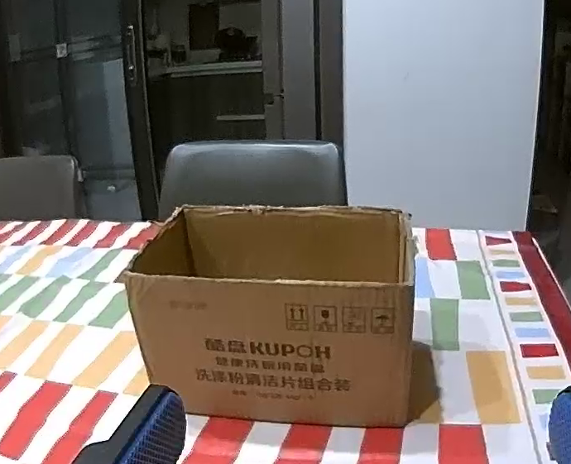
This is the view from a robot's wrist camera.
(1) Depth reading at point 307,117?
Solution: 5.6ft
(2) Based on this photo, what's the distance between point 145,338 and point 138,308?
Solution: 0.1ft
(3) Estimate the extra distance from the camera to point 443,99 compared with point 347,451.
Solution: 3.4ft
(4) please estimate depth for point 138,308
Solution: 1.3ft
(5) Looking at this photo, what's the depth of point 282,80?
Solution: 5.8ft
